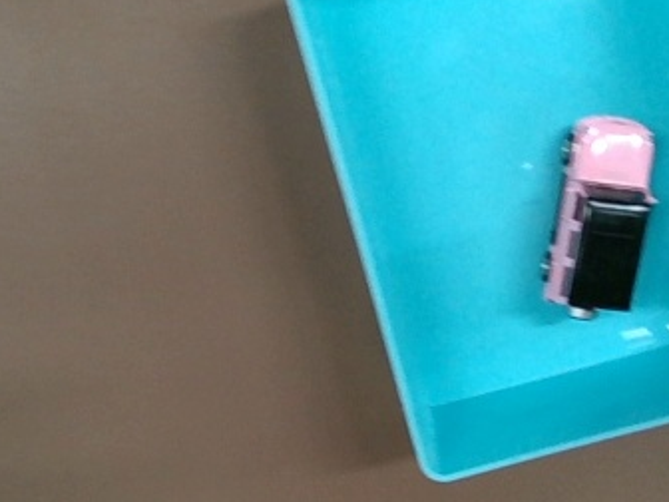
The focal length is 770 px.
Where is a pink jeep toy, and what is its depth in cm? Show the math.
Position in the image: (606, 200)
Edge pixels: (558, 210), (644, 226)
Apparent size = √((644 − 558)² + (226 − 210)²) = 87 px
Real size ≈ 5.4 cm
Depth = focal length × real size ÷ apparent size = 770 × 5.4 ÷ 87 = 47.8 cm
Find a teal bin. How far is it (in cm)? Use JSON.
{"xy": [492, 14], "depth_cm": 50.8}
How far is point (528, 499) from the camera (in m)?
0.58
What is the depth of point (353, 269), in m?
0.55
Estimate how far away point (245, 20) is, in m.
0.51
